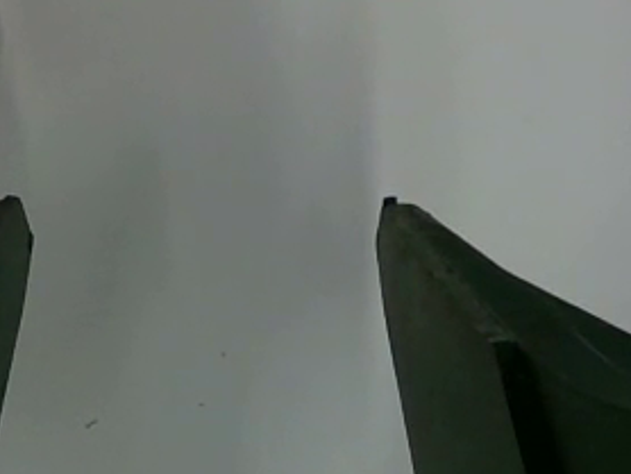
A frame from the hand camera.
Prompt: What depth would a depth sensor at the camera report for pixel 112,472? (Unit: meters)
Response: Close to 0.263 m.

Prompt: whether pixel 321,382 is farther from the viewer than pixel 35,196
Response: Yes.

Prompt: Next: pixel 514,89 or pixel 525,391, which is closer to the camera?
Response: Pixel 525,391, it seems.

